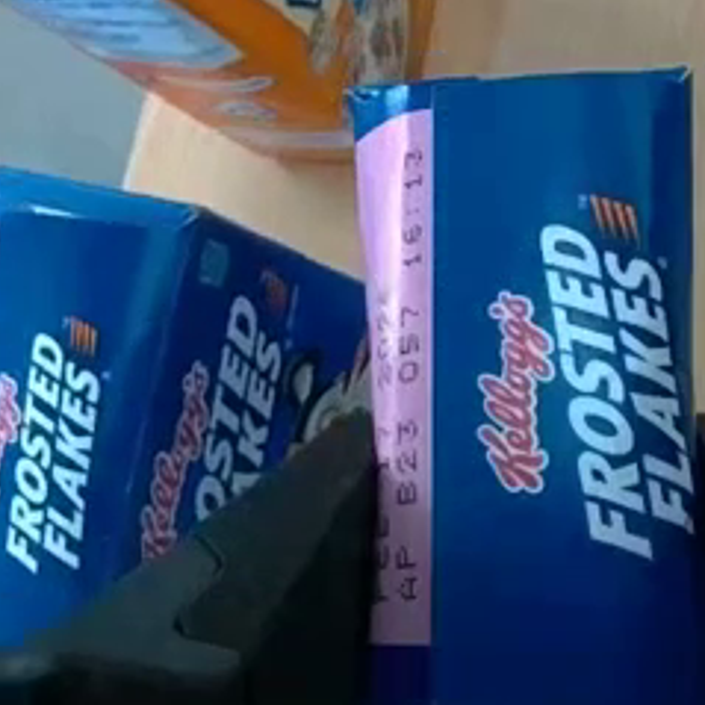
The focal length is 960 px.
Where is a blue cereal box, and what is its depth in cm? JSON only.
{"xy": [544, 626], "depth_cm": 8.8}
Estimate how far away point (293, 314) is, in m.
0.168
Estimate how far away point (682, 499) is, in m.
0.092
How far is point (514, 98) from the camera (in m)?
0.105
